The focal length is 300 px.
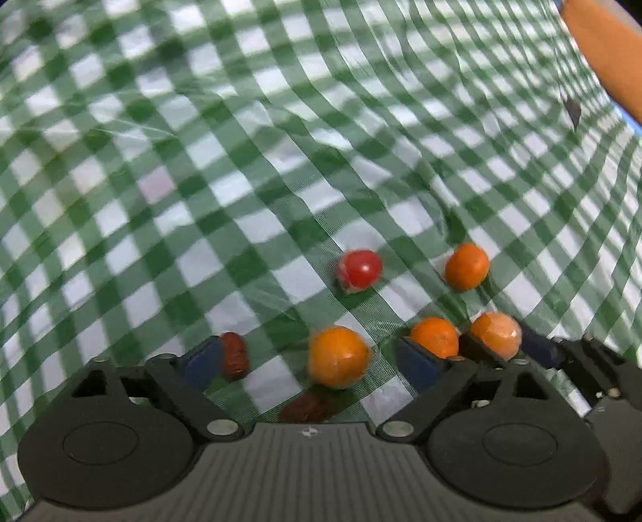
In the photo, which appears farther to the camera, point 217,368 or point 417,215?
point 417,215

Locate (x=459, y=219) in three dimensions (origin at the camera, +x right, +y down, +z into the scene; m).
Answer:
(0.131, -0.043, 0.239)

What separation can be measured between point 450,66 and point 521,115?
0.440 ft

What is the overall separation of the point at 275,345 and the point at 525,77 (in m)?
0.59

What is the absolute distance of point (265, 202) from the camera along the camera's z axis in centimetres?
25.6

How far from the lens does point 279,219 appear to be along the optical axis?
0.25 m

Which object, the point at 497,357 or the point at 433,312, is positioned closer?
the point at 497,357

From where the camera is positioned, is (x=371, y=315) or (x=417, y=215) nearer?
(x=371, y=315)

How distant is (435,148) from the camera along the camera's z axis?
0.29m

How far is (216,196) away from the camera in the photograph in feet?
0.86

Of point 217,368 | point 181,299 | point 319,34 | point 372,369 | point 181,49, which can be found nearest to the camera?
point 217,368

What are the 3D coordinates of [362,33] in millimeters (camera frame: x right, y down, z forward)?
(70, -320, 311)

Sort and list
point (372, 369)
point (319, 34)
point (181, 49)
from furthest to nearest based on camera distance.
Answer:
point (319, 34), point (181, 49), point (372, 369)

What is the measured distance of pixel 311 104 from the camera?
31.0 centimetres

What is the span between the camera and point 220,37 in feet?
0.83

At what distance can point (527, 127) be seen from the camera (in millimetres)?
319

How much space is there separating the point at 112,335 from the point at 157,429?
0.20 m

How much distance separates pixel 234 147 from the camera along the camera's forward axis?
28.1 cm

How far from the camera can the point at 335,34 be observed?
0.30 metres

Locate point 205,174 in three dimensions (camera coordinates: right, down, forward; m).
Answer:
(-0.106, -0.093, 0.275)

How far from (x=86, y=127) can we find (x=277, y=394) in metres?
0.31

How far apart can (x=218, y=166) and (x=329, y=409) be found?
0.24 m

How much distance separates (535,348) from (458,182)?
0.18m
